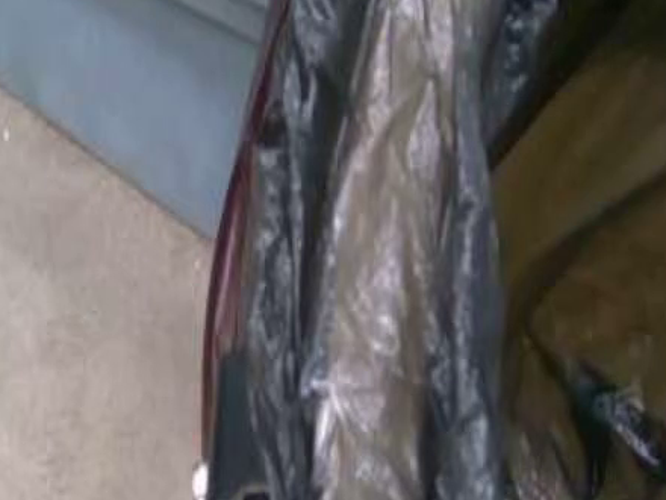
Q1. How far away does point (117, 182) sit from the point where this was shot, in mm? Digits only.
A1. 673

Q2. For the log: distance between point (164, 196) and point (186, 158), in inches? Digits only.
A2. 2.0

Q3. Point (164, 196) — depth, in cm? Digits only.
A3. 64.6

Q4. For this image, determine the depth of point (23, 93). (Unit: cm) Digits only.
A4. 70.4

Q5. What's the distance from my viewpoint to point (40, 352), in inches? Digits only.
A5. 21.2

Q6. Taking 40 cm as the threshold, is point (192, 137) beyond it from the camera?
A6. Yep.

